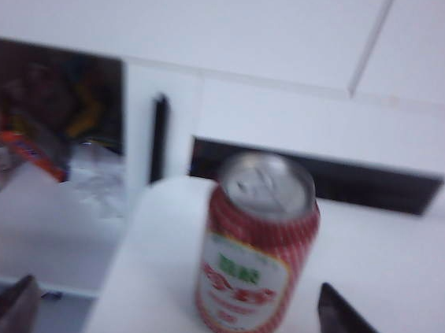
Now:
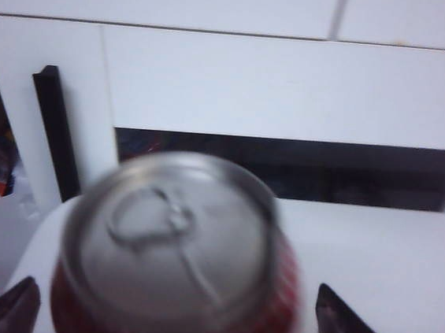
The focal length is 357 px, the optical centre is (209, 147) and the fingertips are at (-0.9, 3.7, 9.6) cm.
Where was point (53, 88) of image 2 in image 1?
[162, 108]
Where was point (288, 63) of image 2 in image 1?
[318, 105]
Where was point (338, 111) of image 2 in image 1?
[347, 139]
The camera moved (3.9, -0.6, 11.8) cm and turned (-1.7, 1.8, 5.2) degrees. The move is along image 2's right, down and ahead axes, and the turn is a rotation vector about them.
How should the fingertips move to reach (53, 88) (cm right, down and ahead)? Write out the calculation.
Same point in image 1: (162, 108)
Lens distortion: small
With the camera's turn undone = (162, 108) rotated by (1.7, -1.8, -5.2) degrees = (147, 102)
Shift in x = 147 − 53 = 94 px
Pixels from centre = 147 − 209 = -62 px
Depth = (focal length × move right − pixels from centre × move ahead) / shift = (357 × 3.9 − (-62) × 11.8) / 94 = (1392.3 − (-731.6)) / 94 = 2123.9 / 94 = 22.6 cm
Right of the camera = (x − centre x) × depth / focal length = (53 − 209) × 22.6 / 357 = -9.9 cm
Down from the camera = (y − centre y) × depth / focal length = (88 − 147) × 22.6 / 357 = -3.7 cm
From the fingertips = (right, down, depth) − fingertips = (-9.9, -3.7, 22.6) − (-0.9, 3.7, 9.6) = (-9.0, -7.4, 13.0) cm
Between the fingers? no
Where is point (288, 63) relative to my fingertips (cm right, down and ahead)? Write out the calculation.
Same point in image 1: (318, 105)
Lens distortion: small
With the camera's turn undone = (318, 105) rotated by (1.7, -1.8, -5.2) degrees = (302, 85)
Shift in y = 85 − 63 = 22 px
Pixels from centre = 85 − 147 = -62 px
Depth = (focal length × move down − pixels from centre × move ahead) / shift = (357 × (-0.6) − (-62) × 11.8) / 22 = (-214.2 − (-731.6)) / 22 = 517.4 / 22 = 23.5 cm
Right of the camera = (x − centre x) × depth / focal length = (288 − 209) × 23.5 / 357 = 5.2 cm
Down from the camera = (y − centre y) × depth / focal length = (63 − 147) × 23.5 / 357 = -5.5 cm
From the fingertips = (right, down, depth) − fingertips = (5.2, -5.5, 23.5) − (-0.9, 3.7, 9.6) = (6.1, -9.2, 13.9) cm
Between the fingers? no
